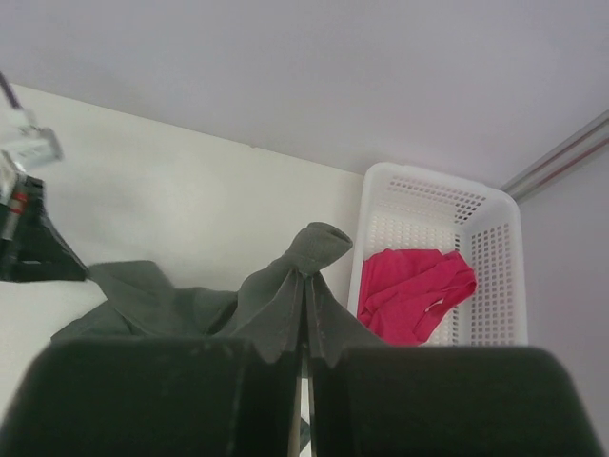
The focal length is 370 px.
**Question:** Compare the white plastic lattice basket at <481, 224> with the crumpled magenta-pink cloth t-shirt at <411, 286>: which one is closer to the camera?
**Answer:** crumpled magenta-pink cloth t-shirt

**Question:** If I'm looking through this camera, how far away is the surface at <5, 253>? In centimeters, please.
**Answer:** 36.1

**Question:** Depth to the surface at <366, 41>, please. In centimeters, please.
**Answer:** 44.2

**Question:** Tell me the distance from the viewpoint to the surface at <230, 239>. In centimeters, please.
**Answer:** 61.9

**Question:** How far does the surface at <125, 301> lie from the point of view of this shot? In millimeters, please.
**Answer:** 549

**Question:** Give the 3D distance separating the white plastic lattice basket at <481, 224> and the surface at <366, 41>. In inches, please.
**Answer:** 15.3

